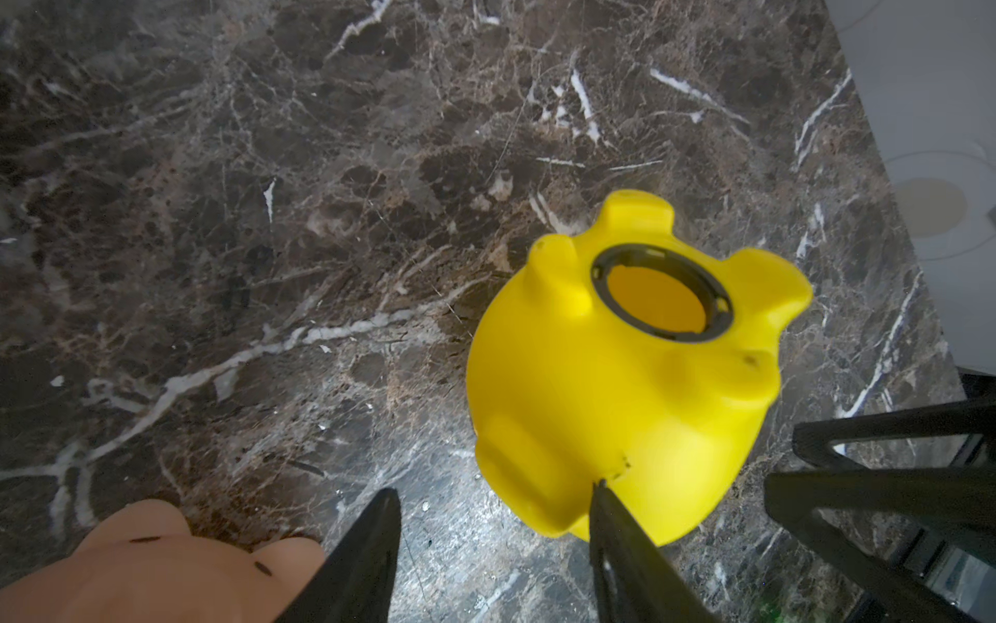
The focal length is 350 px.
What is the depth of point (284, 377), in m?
0.158
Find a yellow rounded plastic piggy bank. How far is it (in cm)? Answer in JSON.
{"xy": [624, 381], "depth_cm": 10.0}
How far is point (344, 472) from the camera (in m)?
0.165
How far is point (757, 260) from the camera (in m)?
0.121
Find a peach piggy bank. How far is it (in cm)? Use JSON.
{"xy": [143, 572], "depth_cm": 9.8}
